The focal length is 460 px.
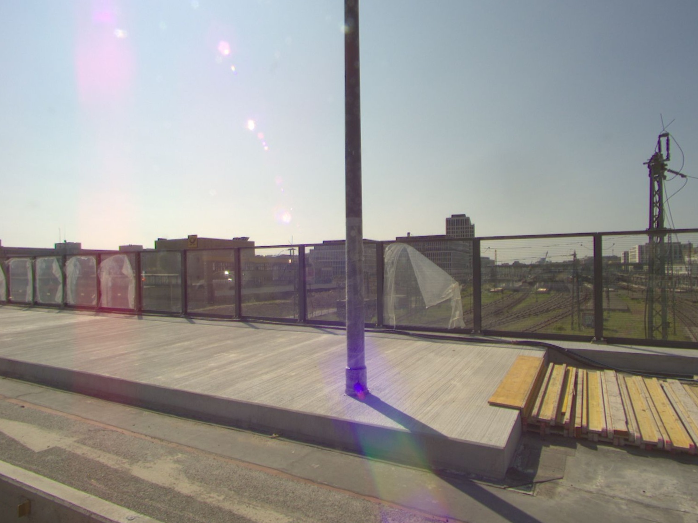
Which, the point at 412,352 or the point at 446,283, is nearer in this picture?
the point at 412,352

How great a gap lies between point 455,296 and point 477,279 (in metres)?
0.52

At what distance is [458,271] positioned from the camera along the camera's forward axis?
9.02 metres

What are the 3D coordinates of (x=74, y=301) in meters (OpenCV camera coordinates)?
(-9.54, 1.33, 15.21)

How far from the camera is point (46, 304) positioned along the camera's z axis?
52.8 feet

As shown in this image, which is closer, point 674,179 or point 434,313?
point 434,313

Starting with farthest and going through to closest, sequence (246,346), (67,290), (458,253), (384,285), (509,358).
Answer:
(67,290), (384,285), (458,253), (246,346), (509,358)

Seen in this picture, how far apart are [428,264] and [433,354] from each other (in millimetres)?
2635

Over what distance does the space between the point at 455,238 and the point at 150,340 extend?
6.25 meters

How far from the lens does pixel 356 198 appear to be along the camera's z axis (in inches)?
199

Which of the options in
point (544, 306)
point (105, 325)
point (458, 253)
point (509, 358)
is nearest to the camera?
point (509, 358)

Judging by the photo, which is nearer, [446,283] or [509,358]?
[509,358]

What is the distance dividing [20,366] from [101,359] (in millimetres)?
1333

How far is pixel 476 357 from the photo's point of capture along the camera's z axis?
7006 millimetres

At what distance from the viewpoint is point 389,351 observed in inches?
291

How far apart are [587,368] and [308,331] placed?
16.5 ft

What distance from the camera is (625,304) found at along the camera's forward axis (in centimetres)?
795

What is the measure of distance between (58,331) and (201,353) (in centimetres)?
463

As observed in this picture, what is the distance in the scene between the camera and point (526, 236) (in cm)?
864

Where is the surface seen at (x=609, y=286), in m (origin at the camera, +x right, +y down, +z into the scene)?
(4.40, 0.41, 8.12)

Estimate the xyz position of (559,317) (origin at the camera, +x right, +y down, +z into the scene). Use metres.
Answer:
(3.70, 0.95, 8.37)

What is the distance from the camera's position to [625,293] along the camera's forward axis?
800 cm

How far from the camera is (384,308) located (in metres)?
9.72
